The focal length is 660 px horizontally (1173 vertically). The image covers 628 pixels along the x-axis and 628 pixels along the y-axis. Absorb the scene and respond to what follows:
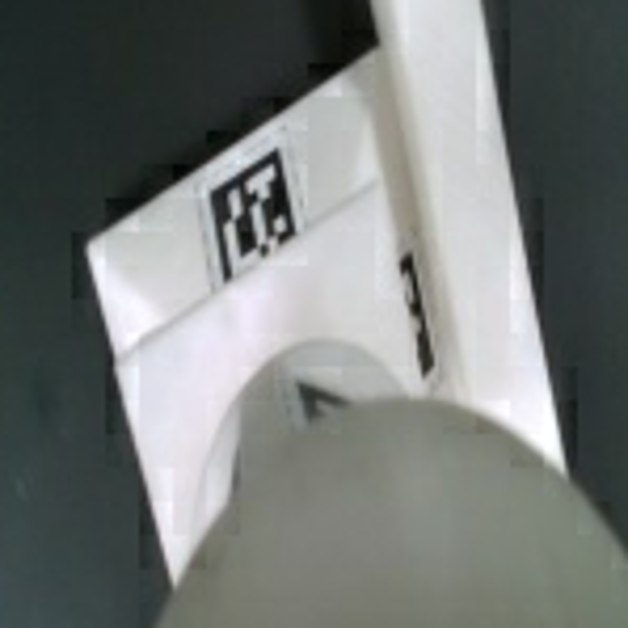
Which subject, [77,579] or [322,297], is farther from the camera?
[77,579]

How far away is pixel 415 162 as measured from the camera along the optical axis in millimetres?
170

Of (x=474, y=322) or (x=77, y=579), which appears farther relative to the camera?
(x=77, y=579)

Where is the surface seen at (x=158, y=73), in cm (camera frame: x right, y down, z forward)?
(-4.3, -3.7, 18.8)

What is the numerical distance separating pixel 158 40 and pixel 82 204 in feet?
0.11

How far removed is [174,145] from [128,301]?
2.8 centimetres

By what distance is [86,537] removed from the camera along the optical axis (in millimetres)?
197

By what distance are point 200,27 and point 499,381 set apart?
0.320 feet

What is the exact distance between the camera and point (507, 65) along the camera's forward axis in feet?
0.63

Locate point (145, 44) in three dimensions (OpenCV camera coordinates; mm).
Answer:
(-46, -42, 188)

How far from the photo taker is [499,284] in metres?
0.17

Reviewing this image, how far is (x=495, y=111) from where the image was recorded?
0.532ft

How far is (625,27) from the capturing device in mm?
193

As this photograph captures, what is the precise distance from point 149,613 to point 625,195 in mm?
159

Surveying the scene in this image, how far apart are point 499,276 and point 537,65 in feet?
0.16

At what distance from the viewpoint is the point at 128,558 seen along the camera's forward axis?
19.8 cm

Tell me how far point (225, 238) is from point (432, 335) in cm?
5.8

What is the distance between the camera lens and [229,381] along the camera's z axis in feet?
0.58

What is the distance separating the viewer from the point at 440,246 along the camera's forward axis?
165mm

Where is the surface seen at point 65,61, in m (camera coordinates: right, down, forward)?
(-0.067, -0.039, 0.187)
